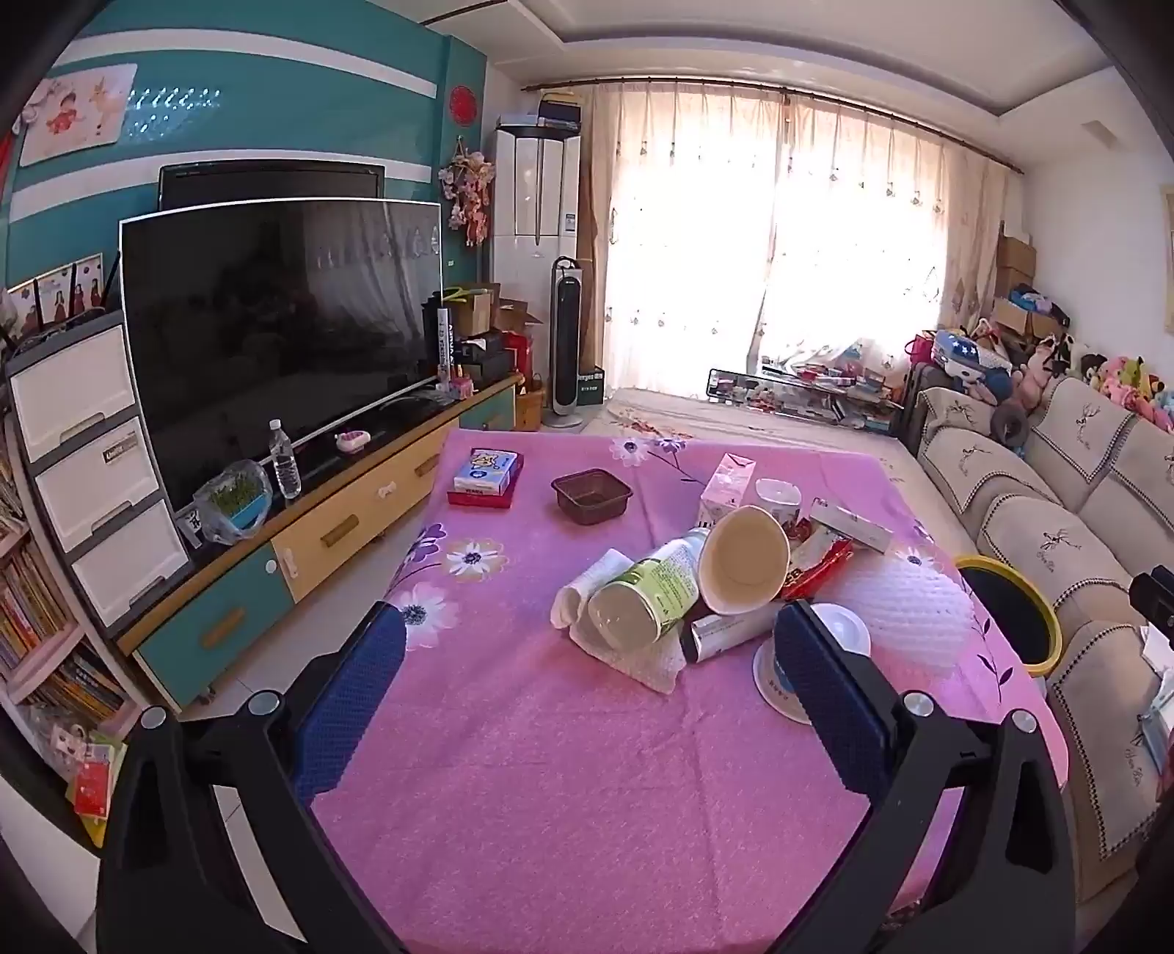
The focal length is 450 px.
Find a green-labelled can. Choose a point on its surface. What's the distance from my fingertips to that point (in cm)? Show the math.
Where the fingertips would meet: pixel (581, 601), depth ≈ 13.1 cm
Green-labelled can: pixel (646, 595), depth ≈ 27.8 cm
Ahead = object depth − fingertip depth = 27.8 − 13.1 = 14.7 cm
Right of the fingertips ≈ 4.1 cm
Down from the fingertips ≈ 3.6 cm
Distance = √(ahead² + right² + down²) = √(14.7² + 4.1² + 3.6²) = 15.7 cm
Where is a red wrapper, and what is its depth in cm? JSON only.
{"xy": [815, 569], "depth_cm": 30.2}
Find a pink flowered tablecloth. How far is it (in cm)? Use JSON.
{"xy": [558, 771], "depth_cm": 23.0}
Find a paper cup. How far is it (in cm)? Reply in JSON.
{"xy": [743, 562], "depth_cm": 31.1}
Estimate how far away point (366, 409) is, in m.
1.62
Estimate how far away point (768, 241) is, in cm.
240.6
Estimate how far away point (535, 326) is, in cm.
247.0
